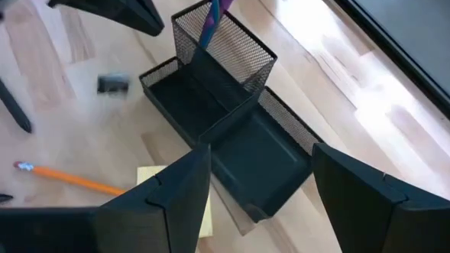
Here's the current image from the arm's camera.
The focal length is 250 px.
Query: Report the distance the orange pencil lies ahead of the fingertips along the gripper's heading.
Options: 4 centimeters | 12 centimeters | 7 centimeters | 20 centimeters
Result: 12 centimeters
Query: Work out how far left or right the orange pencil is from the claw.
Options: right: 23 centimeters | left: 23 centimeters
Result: left: 23 centimeters
